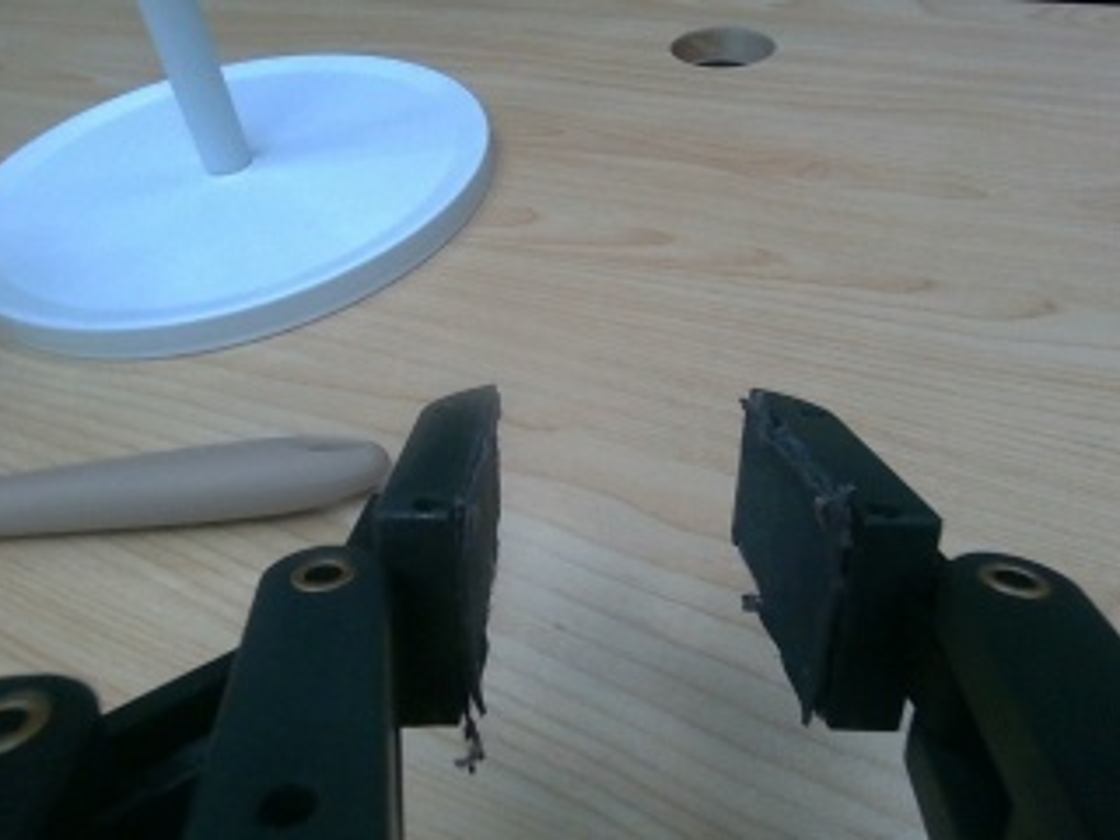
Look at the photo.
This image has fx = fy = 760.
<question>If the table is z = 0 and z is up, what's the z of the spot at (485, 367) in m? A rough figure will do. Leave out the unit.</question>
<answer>0.00</answer>
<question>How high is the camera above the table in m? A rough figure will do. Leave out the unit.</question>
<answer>0.15</answer>
